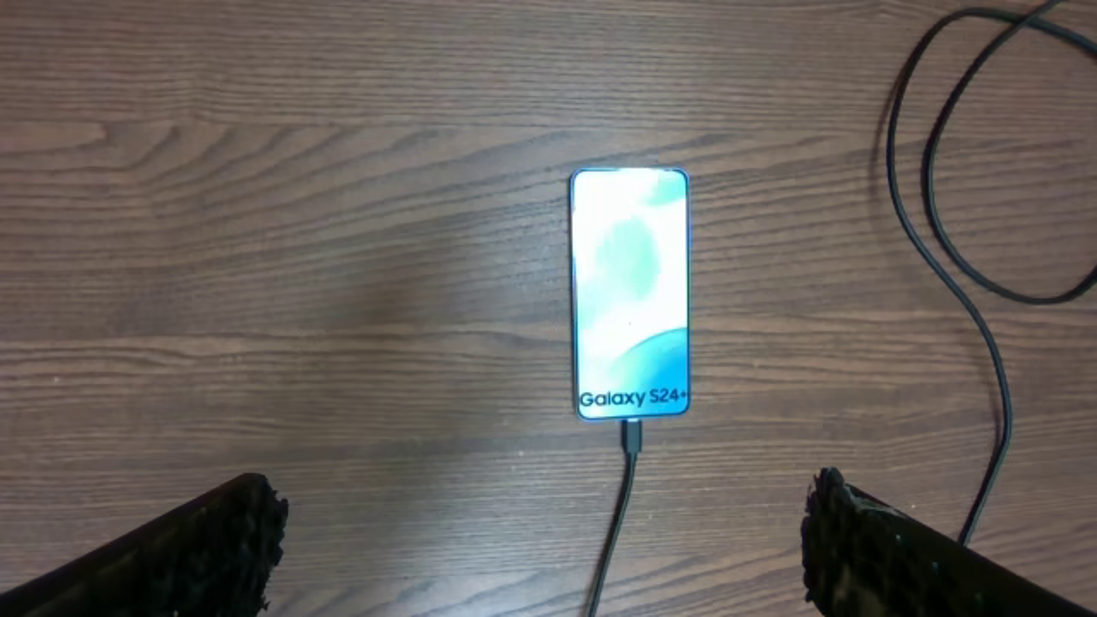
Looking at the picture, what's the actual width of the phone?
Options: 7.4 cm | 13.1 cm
7.4 cm
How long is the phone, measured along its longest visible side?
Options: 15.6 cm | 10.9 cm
15.6 cm
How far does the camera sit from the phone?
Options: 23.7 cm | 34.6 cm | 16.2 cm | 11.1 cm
34.6 cm
